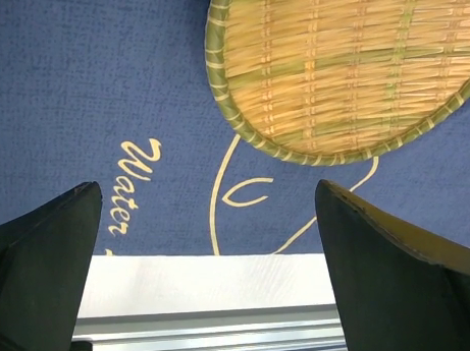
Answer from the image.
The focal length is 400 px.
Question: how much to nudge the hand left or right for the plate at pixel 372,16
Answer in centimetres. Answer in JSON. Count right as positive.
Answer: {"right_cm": 9.0}

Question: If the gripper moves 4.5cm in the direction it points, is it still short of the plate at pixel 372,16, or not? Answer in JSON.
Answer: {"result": true}

